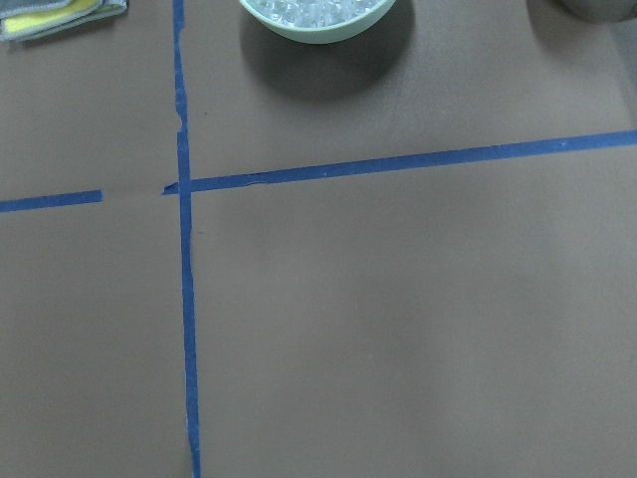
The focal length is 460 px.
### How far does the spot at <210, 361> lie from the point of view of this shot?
About 0.352 m from the camera.

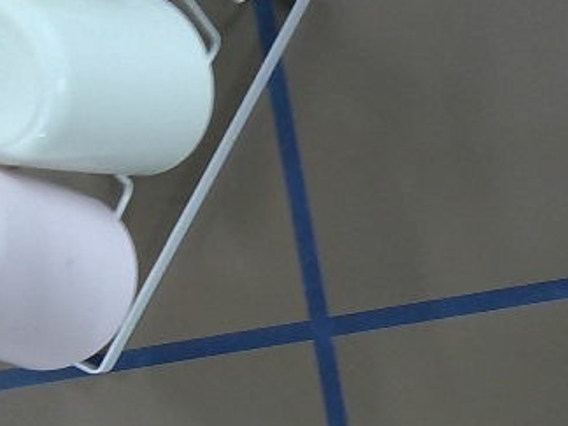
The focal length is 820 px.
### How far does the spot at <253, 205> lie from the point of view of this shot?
About 0.421 m from the camera.

